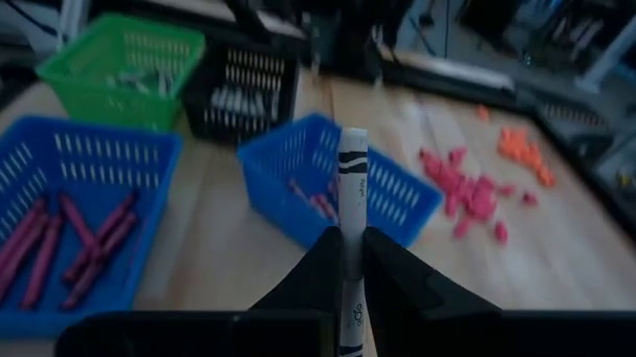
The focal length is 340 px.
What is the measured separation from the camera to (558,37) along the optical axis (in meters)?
3.708

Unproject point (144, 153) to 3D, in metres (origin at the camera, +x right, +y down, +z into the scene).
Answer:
(-0.141, -0.020, 0.275)

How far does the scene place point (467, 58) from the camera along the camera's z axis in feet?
11.328

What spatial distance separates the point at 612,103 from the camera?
3.579 m

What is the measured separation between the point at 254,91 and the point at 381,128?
0.180 meters

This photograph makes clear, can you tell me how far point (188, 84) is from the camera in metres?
0.342

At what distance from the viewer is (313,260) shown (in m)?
0.080

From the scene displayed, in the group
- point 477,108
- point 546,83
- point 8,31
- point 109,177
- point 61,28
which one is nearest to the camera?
point 109,177

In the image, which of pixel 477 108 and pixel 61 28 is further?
pixel 477 108

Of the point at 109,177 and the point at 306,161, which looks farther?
the point at 306,161

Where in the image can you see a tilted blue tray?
(284, 176)

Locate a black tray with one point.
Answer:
(242, 94)

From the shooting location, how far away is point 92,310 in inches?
8.28

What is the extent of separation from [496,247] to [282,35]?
45.9 cm

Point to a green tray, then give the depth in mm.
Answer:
(124,56), 418 mm

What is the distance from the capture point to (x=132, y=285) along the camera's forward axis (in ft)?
0.596

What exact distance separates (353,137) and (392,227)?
0.245 metres

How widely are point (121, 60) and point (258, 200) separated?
276 mm

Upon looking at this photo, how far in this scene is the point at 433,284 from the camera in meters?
0.067

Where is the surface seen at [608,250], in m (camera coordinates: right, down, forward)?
(0.349, 0.087, 0.401)
